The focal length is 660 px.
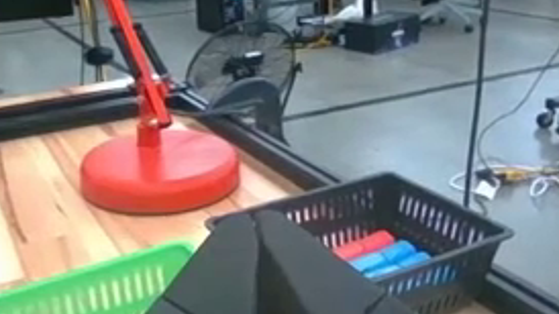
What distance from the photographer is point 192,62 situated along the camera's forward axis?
348.5 centimetres

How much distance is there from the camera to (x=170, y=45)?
13.705 ft

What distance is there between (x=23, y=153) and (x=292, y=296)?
67.5 centimetres

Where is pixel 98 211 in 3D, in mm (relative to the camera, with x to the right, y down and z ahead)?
(-159, 47, 568)

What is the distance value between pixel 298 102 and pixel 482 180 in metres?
1.169

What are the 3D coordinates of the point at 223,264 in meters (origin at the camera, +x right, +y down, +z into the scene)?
(-0.007, 0.013, 0.083)

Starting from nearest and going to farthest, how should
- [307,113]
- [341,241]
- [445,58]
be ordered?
[341,241], [307,113], [445,58]

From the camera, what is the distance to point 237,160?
621mm

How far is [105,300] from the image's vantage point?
391 mm

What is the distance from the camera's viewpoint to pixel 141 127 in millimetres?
616

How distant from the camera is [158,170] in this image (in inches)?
22.97

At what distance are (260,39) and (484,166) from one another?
56.31 inches

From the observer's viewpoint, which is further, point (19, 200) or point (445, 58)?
point (445, 58)

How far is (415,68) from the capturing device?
4092 mm

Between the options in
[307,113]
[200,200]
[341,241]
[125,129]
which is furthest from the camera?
[307,113]

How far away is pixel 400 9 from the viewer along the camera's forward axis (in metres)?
5.065

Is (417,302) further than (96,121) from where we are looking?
No

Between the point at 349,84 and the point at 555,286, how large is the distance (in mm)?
2030

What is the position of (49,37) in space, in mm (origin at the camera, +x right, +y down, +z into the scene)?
(-1748, -907, 4833)

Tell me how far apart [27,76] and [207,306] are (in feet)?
13.280

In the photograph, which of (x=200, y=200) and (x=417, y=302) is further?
(x=200, y=200)

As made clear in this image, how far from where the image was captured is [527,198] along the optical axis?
2462 millimetres

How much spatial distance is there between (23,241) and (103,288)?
6.37 inches
